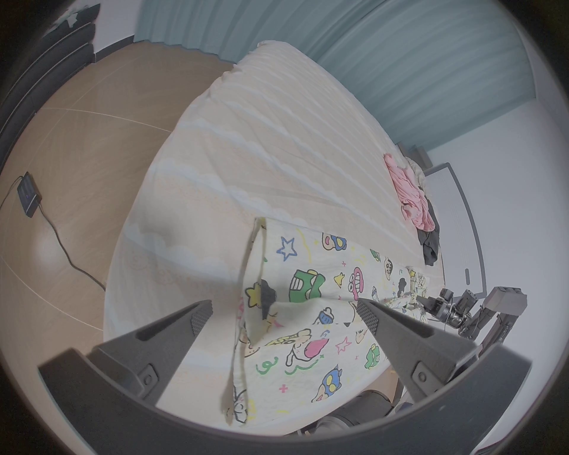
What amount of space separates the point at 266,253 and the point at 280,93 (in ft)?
1.129

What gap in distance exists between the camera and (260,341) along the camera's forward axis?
0.348ft

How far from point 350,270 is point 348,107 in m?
0.726

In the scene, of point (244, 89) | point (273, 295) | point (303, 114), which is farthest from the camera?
point (303, 114)

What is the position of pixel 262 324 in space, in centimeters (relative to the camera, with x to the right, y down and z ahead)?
(-1.8, 8.3, 11.8)

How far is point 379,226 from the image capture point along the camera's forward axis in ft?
1.050

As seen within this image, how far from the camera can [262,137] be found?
7.92 inches

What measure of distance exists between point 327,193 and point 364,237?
11.3 centimetres

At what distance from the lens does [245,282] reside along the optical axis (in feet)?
0.433

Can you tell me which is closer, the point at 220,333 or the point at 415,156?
the point at 220,333

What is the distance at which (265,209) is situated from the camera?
16.7 centimetres

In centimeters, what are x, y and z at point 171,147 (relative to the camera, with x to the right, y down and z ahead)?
(-12.6, -9.1, 13.7)

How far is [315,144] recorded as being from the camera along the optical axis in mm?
273

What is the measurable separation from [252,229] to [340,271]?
0.130 m

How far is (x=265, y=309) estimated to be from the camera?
126 mm

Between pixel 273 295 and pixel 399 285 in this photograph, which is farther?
pixel 399 285

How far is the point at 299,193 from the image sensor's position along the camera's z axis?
204mm

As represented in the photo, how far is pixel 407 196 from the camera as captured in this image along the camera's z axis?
51.4cm

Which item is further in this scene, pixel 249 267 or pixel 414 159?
pixel 414 159

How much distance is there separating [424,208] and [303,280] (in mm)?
768

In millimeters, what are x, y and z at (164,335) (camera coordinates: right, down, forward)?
(-49, 44, 45)

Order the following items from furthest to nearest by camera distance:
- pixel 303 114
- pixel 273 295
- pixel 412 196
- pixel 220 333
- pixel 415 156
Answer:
pixel 415 156 → pixel 412 196 → pixel 303 114 → pixel 273 295 → pixel 220 333

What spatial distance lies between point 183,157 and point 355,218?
0.278 m
